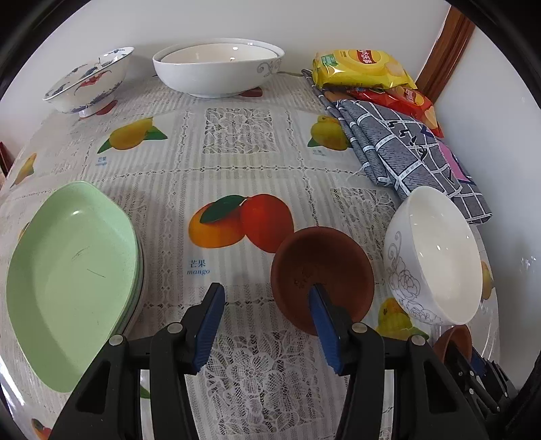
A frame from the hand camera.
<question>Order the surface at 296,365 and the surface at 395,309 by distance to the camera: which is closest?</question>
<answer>The surface at 296,365</answer>
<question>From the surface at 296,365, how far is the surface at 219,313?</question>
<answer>2.7 inches</answer>
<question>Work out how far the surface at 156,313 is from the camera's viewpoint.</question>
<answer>4.8 inches</answer>
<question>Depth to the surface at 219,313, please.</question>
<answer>4.1 inches</answer>
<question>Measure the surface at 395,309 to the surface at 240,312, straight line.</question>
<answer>5.3 inches</answer>
